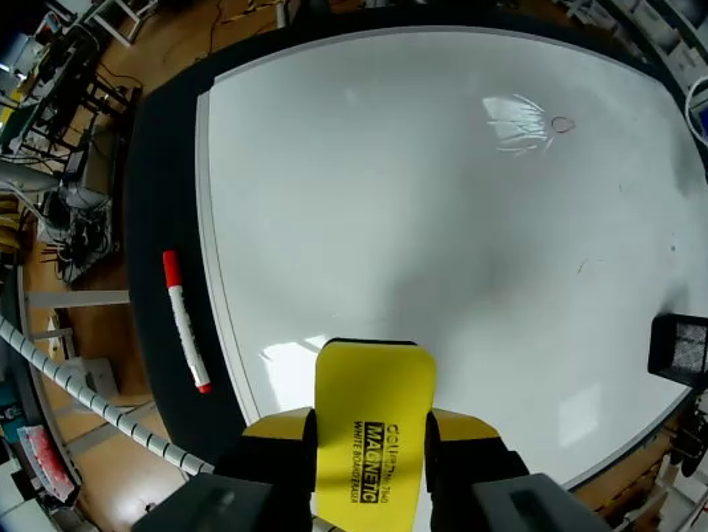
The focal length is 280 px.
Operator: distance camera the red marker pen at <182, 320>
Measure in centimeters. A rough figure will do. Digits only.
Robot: 23
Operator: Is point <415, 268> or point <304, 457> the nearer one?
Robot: point <304, 457>
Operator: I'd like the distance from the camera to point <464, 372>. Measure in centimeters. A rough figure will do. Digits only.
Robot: 21
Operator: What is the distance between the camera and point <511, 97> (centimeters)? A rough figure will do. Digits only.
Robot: 22
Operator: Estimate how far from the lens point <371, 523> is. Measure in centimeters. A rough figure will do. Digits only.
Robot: 8
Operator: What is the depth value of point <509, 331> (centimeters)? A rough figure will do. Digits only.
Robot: 21
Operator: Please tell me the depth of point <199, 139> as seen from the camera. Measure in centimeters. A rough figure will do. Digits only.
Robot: 25
